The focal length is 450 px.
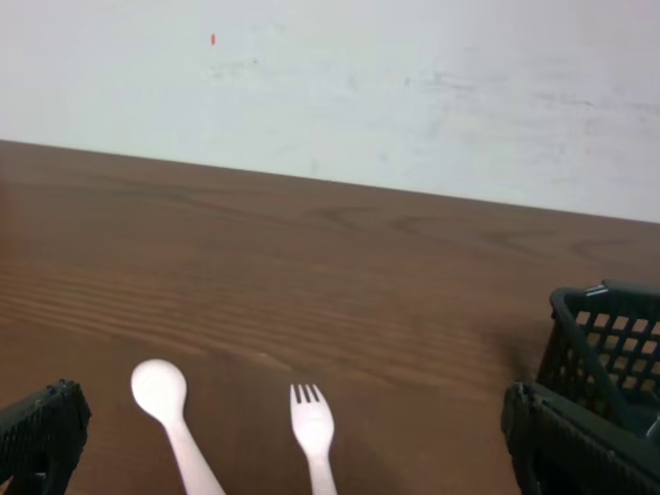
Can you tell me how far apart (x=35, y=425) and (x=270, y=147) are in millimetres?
534

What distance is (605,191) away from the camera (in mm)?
587

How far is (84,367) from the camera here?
0.295m

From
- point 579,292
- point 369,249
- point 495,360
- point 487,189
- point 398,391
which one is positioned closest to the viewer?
point 579,292

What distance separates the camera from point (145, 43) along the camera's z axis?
530 mm

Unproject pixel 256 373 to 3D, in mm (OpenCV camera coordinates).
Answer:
(-53, 89, 313)

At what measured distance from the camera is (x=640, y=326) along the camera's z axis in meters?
0.344

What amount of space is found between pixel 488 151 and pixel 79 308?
48.7cm

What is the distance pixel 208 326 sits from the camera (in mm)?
347

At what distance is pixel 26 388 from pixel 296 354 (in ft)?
0.602

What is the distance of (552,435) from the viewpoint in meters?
0.078

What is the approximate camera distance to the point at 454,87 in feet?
1.743

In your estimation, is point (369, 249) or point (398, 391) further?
point (369, 249)

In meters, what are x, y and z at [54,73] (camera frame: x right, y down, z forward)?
(-0.365, -0.231, 0.558)

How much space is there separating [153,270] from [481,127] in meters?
0.412

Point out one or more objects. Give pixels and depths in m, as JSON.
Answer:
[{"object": "spoon", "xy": [173, 415], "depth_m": 0.269}]

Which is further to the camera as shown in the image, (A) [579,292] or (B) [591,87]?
(B) [591,87]

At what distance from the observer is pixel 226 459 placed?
255 millimetres
